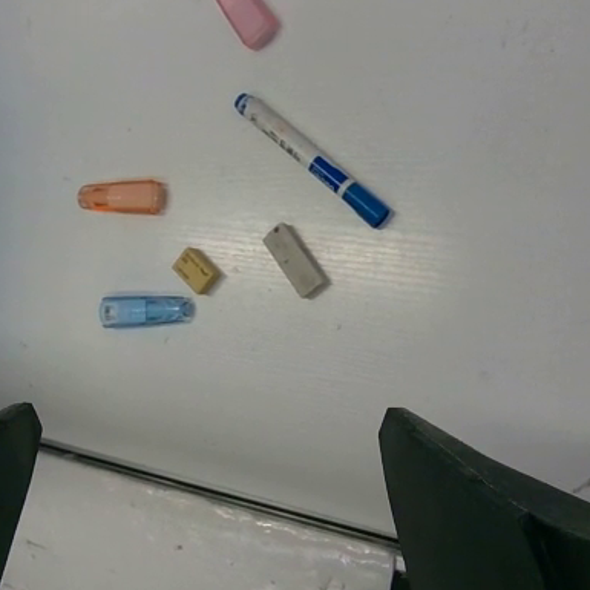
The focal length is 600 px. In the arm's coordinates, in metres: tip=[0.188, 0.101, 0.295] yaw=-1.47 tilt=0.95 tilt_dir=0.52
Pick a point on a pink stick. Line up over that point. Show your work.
Pink stick: at (242, 9)
Going straight down, the gripper lands at: (431, 360)
Gap right in the image ~ -0.132 m
Gap up in the image ~ 0.252 m
Image right, in the arm's axes = (cos(yaw), sin(yaw)) = (cos(-1.47), sin(-1.47)) = (0.101, -0.995)
Image up, in the arm's axes = (-sin(yaw), cos(yaw)) = (0.995, 0.101)
Move = gap right * image right + gap up * image up = -0.132 * (0.101, -0.995) + 0.252 * (0.995, 0.101) = (0.237, 0.157) m
Target = tip + move = (0.188, 0.101) + (0.237, 0.157) = (0.425, 0.258) m
Length of the move = sqrt(0.237**2 + 0.157**2) = 0.284 m
Lined up to begin with (within 0.02 m)? 0.284 >= 0.02, so no
